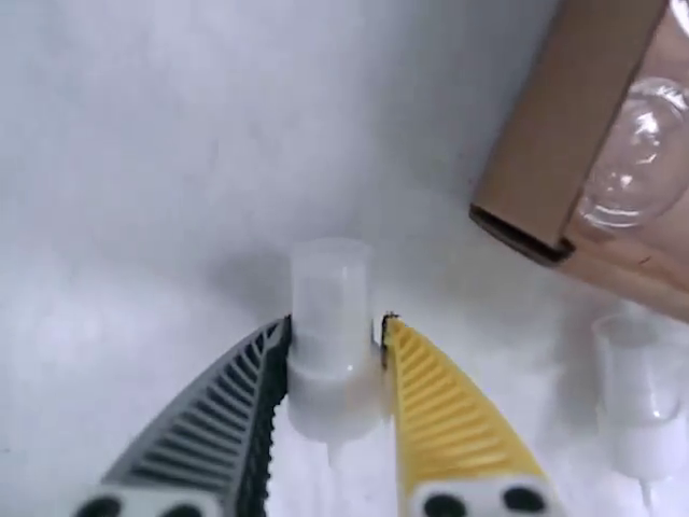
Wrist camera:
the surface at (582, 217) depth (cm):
13.3
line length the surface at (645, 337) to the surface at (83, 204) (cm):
15.3
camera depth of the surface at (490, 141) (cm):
12.8
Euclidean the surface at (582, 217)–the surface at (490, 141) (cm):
3.4
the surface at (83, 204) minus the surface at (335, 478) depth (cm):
-2.3
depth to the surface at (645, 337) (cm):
13.1
